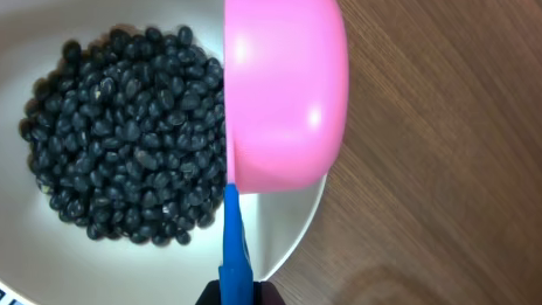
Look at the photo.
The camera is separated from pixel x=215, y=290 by 8.3 centimeters.
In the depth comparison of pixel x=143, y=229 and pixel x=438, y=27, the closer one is pixel x=143, y=229.
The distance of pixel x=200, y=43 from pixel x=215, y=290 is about 16.5 centimeters.
